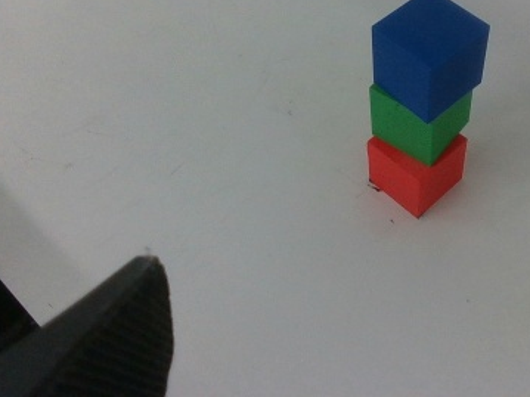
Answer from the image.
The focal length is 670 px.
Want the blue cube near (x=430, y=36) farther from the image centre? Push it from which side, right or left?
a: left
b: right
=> a: left
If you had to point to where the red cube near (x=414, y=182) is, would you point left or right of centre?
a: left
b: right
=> b: right
